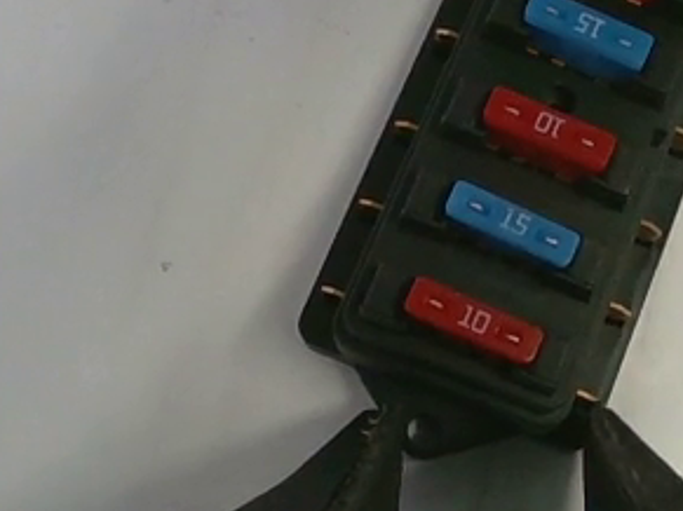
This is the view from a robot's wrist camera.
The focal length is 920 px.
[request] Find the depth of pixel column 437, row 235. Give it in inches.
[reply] ~5.4 in.
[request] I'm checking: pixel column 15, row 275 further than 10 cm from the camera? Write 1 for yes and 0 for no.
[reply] 1
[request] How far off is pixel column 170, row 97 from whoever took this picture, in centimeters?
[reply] ~16.9 cm.
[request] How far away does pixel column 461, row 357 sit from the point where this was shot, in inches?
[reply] ~5.2 in.
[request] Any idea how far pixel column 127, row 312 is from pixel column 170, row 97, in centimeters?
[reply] ~3.9 cm.
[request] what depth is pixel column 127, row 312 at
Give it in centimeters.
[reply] ~16.1 cm.
